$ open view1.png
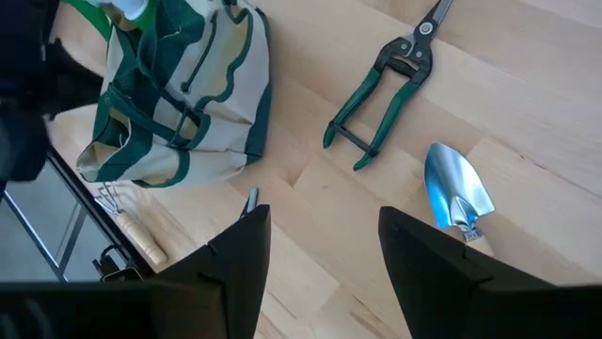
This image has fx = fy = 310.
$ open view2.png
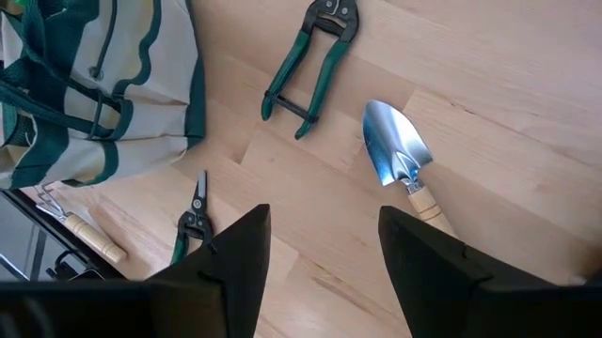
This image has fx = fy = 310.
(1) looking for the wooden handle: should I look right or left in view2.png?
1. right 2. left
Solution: 2
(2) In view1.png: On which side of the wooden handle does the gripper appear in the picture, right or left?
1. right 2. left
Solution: 1
